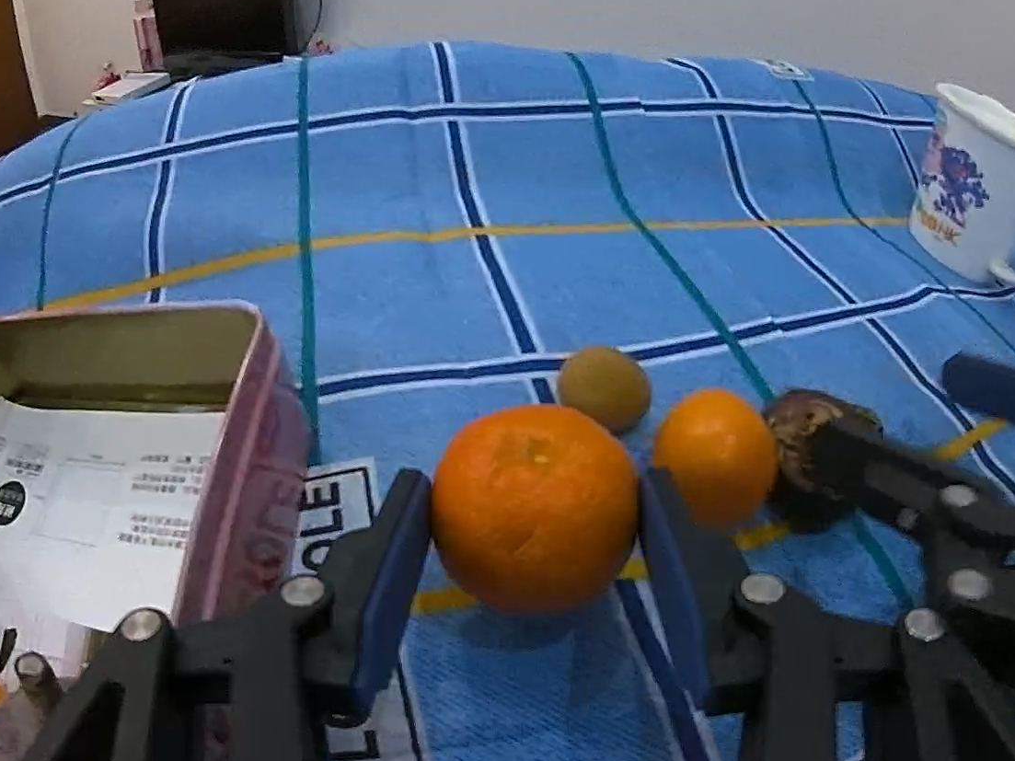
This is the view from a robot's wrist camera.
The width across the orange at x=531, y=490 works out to 0.04m.
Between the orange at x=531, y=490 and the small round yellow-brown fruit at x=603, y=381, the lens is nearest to the orange.
